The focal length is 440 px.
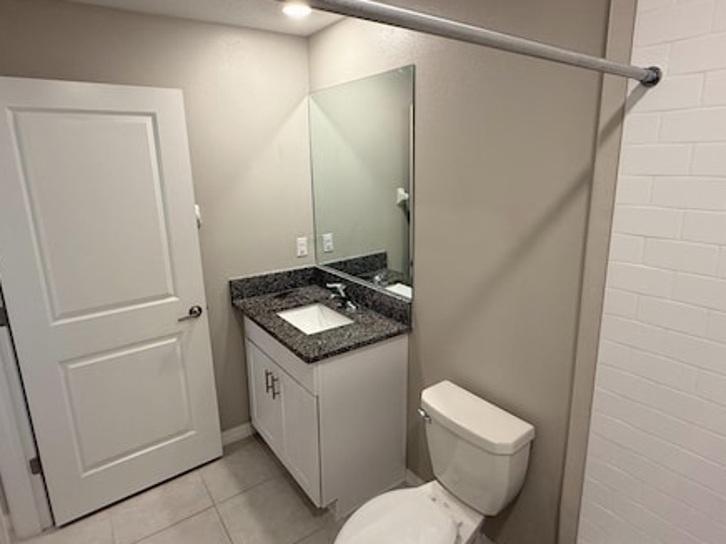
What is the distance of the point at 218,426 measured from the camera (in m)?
2.38

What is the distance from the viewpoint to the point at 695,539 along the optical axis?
113 centimetres

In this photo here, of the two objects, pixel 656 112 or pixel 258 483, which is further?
pixel 258 483

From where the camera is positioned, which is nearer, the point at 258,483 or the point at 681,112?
the point at 681,112

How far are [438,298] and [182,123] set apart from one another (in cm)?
135

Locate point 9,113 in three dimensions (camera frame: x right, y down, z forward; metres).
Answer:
(-1.30, -0.58, 1.61)

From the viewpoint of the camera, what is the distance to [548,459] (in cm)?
152

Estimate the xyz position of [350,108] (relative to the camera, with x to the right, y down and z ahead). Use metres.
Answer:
(-0.06, -0.79, 2.12)

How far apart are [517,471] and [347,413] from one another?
0.70m

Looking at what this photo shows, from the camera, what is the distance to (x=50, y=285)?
5.91 feet

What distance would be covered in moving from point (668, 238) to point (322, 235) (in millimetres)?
1782

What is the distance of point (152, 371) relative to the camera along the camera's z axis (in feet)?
6.89

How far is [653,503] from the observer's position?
120cm

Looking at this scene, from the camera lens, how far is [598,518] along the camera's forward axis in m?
1.34

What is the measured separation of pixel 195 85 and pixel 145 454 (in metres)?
1.78

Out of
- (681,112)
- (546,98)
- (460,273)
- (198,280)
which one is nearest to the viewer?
(681,112)

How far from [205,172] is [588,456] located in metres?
1.96

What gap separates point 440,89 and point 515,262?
0.70m

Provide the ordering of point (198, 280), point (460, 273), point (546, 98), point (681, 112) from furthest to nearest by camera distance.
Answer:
1. point (198, 280)
2. point (460, 273)
3. point (546, 98)
4. point (681, 112)

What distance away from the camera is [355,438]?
1.96 metres

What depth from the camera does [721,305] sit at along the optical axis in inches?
39.4

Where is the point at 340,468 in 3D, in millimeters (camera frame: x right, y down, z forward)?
(-98, 842, 1945)
